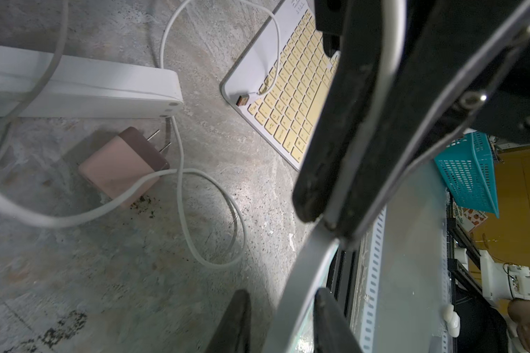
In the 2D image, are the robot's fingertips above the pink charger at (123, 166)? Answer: No.
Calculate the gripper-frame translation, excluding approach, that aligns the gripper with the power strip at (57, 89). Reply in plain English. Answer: 131mm left and 63mm up, then it's aligned.
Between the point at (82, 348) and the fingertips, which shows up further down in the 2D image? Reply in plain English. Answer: In the 2D image, the point at (82, 348) appears further down.
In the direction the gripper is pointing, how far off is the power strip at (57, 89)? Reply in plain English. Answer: Around 81mm to go.
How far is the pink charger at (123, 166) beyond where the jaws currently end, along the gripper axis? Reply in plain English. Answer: Around 91mm to go.
